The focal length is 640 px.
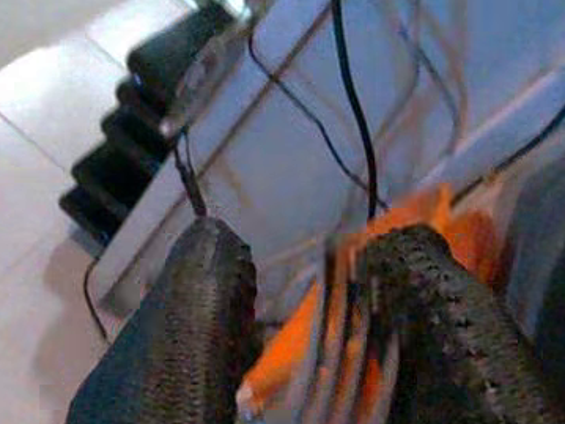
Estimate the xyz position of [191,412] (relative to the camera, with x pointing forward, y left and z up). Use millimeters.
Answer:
(63, 9, -20)

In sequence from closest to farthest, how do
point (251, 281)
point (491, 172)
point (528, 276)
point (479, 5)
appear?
point (251, 281)
point (528, 276)
point (479, 5)
point (491, 172)

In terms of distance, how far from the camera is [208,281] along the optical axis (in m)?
0.081

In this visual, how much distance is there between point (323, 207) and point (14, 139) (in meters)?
0.596

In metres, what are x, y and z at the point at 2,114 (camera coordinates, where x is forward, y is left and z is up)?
(0.987, 0.447, 0.156)

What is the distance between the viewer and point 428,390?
0.246ft

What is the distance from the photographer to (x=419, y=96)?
506 millimetres

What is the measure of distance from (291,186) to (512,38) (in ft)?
0.825

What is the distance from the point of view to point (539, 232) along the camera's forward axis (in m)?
0.397

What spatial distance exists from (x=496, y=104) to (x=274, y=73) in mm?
184

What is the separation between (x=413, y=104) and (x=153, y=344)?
1.544ft

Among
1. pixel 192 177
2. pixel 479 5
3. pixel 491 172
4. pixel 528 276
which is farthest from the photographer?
pixel 192 177

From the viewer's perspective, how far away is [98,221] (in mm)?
878

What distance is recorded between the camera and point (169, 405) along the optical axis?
63 millimetres

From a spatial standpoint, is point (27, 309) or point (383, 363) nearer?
point (383, 363)

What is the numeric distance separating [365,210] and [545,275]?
243 millimetres

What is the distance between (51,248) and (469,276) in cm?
92.0

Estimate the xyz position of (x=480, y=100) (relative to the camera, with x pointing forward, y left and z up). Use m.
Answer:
(0.492, -0.154, 0.087)

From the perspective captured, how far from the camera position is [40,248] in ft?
3.009

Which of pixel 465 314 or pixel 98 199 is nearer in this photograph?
pixel 465 314

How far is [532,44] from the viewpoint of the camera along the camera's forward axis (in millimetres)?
451

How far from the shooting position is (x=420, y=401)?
0.252 feet
